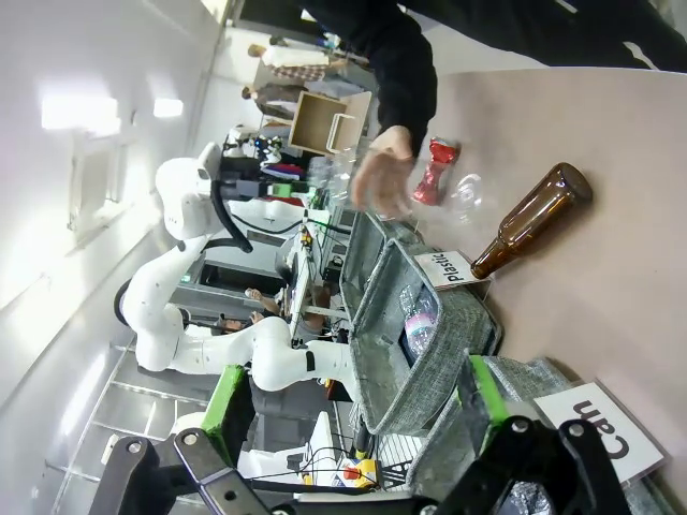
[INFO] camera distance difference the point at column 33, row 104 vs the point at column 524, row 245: 126 cm
